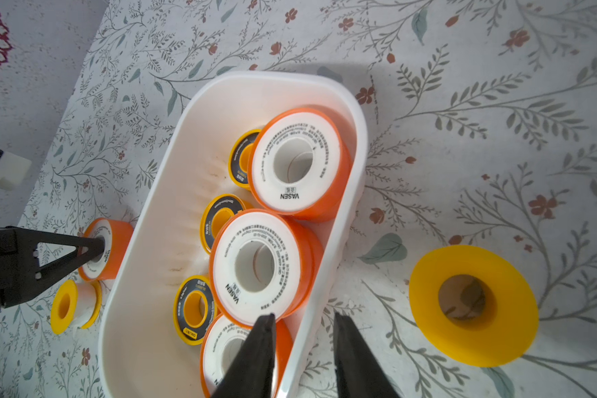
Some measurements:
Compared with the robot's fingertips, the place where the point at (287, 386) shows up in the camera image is lower.
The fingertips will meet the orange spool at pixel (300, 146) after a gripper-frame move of 0.3 centimetres left, 4.6 centimetres up and 10.1 centimetres forward.
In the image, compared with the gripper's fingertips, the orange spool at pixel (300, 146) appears higher.
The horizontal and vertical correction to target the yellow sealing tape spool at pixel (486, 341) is 9.5 centimetres right and 2.7 centimetres down.
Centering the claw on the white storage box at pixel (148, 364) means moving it 12.8 centimetres left and 10.9 centimetres down.
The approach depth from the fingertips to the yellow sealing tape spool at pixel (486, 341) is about 1.4 centimetres.
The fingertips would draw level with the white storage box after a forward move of 4.8 centimetres.
